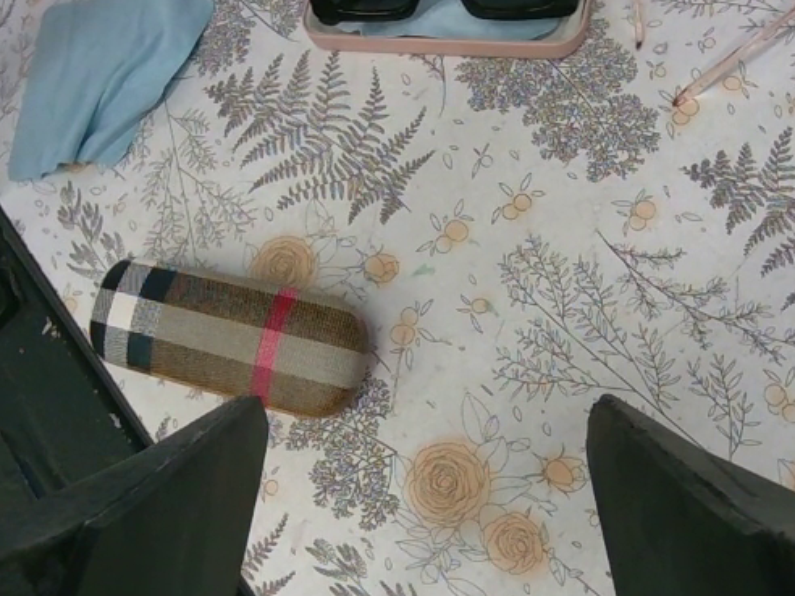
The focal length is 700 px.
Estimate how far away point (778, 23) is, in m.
0.352
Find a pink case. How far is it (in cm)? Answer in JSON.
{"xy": [559, 42], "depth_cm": 37.4}
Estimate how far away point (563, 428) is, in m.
0.327
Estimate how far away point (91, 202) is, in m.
0.431
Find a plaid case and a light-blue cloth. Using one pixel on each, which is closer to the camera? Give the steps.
Plaid case: pixel (236, 336), depth ≈ 33.8 cm
Light-blue cloth: pixel (118, 39), depth ≈ 45.6 cm
Compare the depths: 33.8 < 45.6
Answer: plaid case
